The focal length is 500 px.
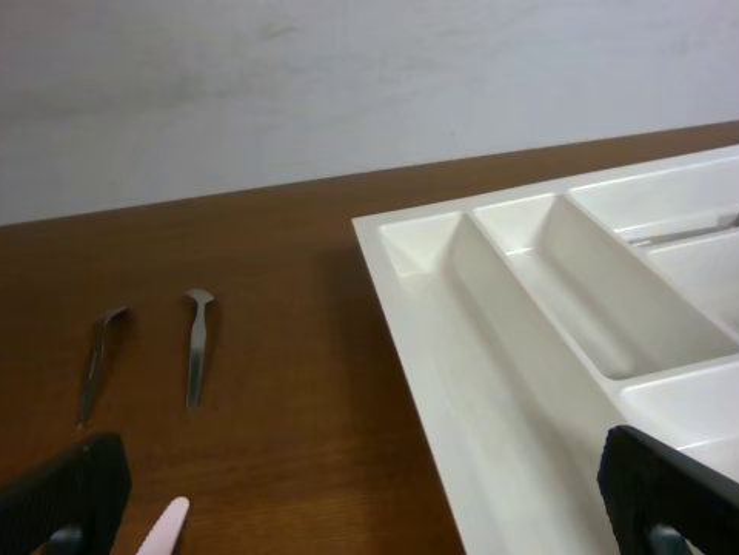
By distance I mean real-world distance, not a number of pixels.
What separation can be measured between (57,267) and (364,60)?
1.256 ft

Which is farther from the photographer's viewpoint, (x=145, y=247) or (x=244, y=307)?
(x=145, y=247)

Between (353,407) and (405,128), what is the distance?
1.236ft

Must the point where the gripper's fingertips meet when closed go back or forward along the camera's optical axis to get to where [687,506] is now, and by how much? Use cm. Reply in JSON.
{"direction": "back", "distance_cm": 2.5}

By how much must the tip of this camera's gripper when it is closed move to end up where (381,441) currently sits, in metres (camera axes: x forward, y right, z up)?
(0.195, 0.008, -0.061)

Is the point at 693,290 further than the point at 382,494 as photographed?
Yes

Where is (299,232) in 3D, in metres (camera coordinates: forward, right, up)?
(0.506, -0.071, 0.046)

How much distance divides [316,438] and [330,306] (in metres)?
0.126

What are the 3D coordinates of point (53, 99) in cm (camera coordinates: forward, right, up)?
(52.3, -33.4, 18.8)

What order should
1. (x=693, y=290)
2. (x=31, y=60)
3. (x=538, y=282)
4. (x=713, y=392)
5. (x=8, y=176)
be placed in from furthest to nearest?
(x=8, y=176) → (x=31, y=60) → (x=538, y=282) → (x=693, y=290) → (x=713, y=392)

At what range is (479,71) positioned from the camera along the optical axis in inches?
21.99

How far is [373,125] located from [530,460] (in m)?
0.420

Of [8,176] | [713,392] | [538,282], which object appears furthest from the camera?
[8,176]

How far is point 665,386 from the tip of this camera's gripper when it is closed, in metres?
0.207

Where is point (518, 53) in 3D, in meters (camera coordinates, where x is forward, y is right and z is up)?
(0.551, 0.164, 0.248)

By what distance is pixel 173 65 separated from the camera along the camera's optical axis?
51.9cm

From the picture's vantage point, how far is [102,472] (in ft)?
0.284

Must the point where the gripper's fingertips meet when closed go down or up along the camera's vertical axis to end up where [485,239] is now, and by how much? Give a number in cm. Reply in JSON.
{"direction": "up", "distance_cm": 6.1}

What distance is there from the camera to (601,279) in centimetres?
36.9

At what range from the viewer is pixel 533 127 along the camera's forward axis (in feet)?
1.971

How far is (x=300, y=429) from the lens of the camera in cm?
30.4

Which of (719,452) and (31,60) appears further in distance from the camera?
(31,60)

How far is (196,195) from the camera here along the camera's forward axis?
23.60 inches

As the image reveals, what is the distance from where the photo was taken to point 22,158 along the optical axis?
55.2cm

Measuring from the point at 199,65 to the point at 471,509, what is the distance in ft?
1.643

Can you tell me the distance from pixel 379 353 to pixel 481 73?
0.370m

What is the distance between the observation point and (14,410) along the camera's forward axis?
13.43 inches
